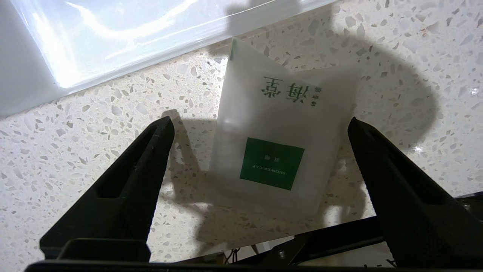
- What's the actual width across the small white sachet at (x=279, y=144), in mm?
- 68mm
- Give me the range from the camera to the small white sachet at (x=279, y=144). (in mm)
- The small white sachet at (x=279, y=144) sits about 129mm away.
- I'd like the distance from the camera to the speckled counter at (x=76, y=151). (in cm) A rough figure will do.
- Looks like 14cm.
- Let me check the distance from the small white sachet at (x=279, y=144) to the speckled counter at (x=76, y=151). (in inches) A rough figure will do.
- Looks like 5in.
